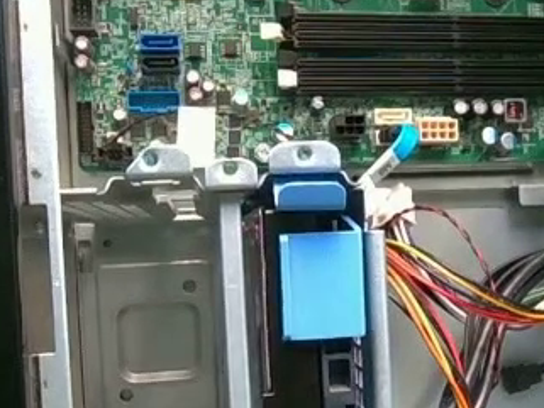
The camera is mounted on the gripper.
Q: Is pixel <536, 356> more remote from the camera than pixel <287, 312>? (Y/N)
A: Y
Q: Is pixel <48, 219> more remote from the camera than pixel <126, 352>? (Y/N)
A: N
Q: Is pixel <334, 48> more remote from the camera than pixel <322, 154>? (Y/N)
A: Y
